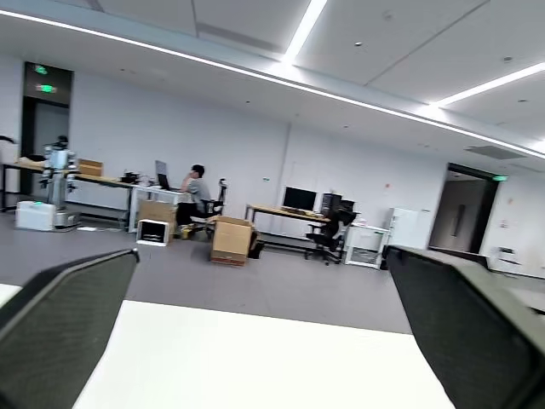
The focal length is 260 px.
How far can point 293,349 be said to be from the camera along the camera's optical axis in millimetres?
402

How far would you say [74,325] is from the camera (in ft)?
0.196

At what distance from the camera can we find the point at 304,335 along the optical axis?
0.448 metres

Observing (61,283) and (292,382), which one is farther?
(292,382)

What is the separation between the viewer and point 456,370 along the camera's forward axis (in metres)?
0.061

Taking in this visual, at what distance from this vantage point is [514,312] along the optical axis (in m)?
0.049

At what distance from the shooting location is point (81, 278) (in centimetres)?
6.1

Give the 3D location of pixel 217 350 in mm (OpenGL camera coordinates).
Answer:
(-74, -179, -368)

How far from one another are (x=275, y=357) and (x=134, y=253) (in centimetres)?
34.0

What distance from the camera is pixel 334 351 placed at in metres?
0.422

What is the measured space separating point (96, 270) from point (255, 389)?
1.024ft

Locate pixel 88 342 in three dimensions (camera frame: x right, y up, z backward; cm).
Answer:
(-4.7, -3.1, -6.7)

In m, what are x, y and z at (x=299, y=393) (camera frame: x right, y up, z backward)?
(0.037, -0.212, -0.326)

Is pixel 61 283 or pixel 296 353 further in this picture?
pixel 296 353

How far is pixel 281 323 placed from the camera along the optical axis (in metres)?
0.468

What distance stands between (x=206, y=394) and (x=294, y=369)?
0.416 feet

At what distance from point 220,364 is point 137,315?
165 mm

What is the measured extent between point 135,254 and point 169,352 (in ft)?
1.006

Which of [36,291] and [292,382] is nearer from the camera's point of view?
[36,291]

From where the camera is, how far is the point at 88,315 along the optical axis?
0.220 feet

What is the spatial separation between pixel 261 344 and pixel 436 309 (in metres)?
0.373
